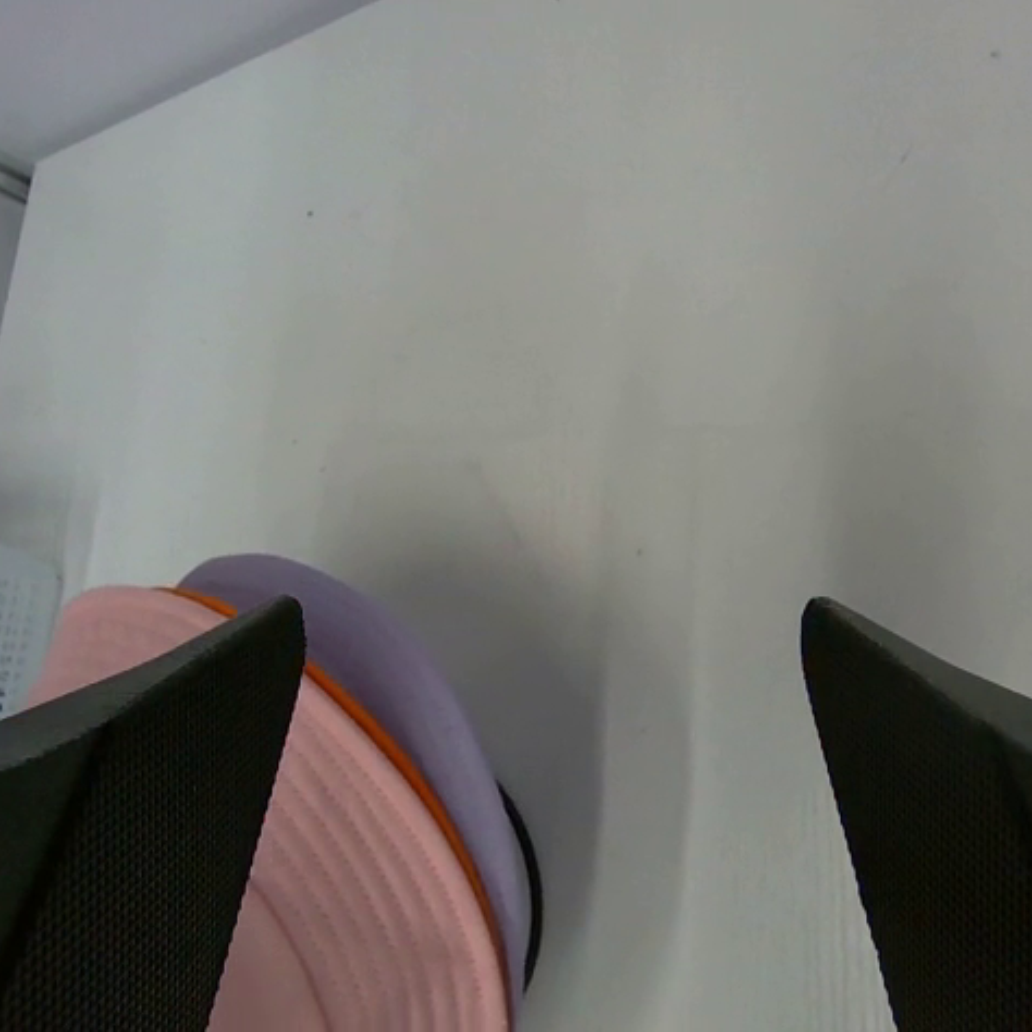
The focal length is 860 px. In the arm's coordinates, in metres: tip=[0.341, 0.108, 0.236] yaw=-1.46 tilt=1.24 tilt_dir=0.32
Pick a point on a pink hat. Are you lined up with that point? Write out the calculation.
Pink hat: at (364, 932)
Where the gripper would land if it went straight down: (862, 697)
Error right in the picture: about -0.110 m
Error up in the picture: about -0.071 m
Picture right, in the arm's axes = (cos(yaw), sin(yaw)) = (cos(-1.46), sin(-1.46)) = (0.111, -0.994)
Picture up, in the arm's axes = (-sin(yaw), cos(yaw)) = (0.994, 0.111)
Move = error right * picture right + error up * picture up = -0.110 * (0.111, -0.994) + (-0.071) * (0.994, 0.111) = (-0.083, 0.101) m
Goal = tip + move = (0.341, 0.108) + (-0.083, 0.101) = (0.258, 0.209) m
Distance to move = sqrt((-0.083)^2 + 0.101^2) = 0.131 m
Lined up (within 0.02 m)? 0.131 >= 0.02, so no
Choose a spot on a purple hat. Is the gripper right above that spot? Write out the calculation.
Purple hat: at (369, 652)
Where the gripper would land if it went straight down: (862, 697)
Error right in the picture: about -0.123 m
Error up in the picture: about 0.011 m
Picture right, in the arm's axes = (cos(yaw), sin(yaw)) = (cos(-1.46), sin(-1.46)) = (0.111, -0.994)
Picture up, in the arm's axes = (-sin(yaw), cos(yaw)) = (0.994, 0.111)
Move = error right * picture right + error up * picture up = -0.123 * (0.111, -0.994) + 0.011 * (0.994, 0.111) = (-0.003, 0.123) m
Goal = tip + move = (0.341, 0.108) + (-0.003, 0.123) = (0.338, 0.231) m
Distance to move = sqrt((-0.003)^2 + 0.123^2) = 0.123 m
Lined up (within 0.02 m)? 0.123 >= 0.02, so no
